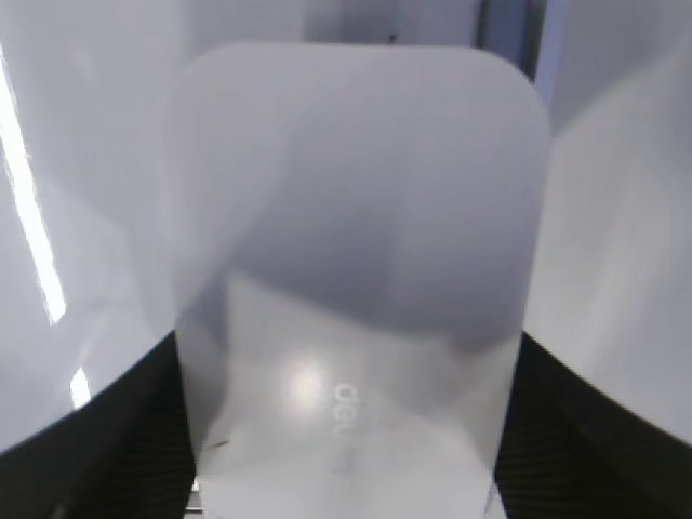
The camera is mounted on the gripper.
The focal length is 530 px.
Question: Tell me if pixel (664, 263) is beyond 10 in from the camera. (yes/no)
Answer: No.

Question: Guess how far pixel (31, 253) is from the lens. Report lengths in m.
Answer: About 0.161 m.

